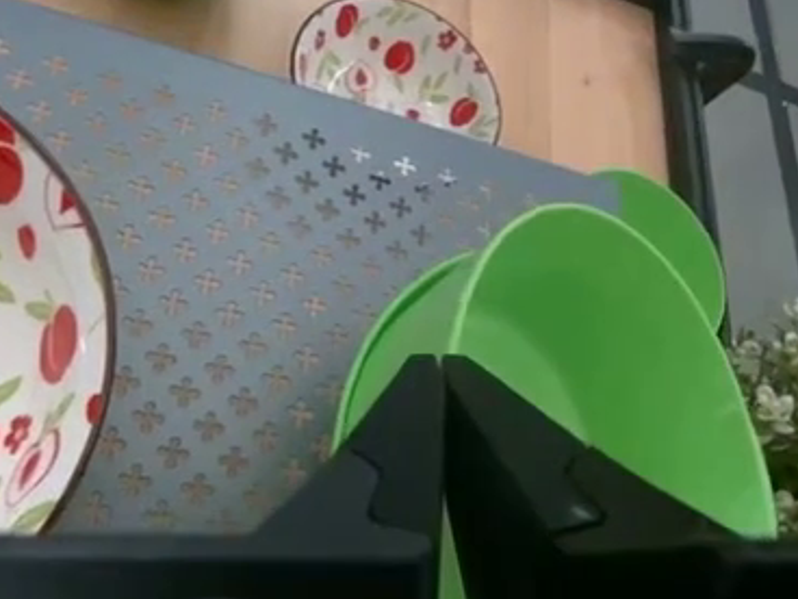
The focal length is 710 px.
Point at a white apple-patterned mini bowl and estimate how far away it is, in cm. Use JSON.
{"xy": [378, 55], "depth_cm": 42.3}
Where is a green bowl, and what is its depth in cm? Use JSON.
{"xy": [567, 307], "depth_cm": 16.8}
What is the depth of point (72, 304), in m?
0.142
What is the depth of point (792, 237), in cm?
180.1
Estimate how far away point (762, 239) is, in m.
1.752
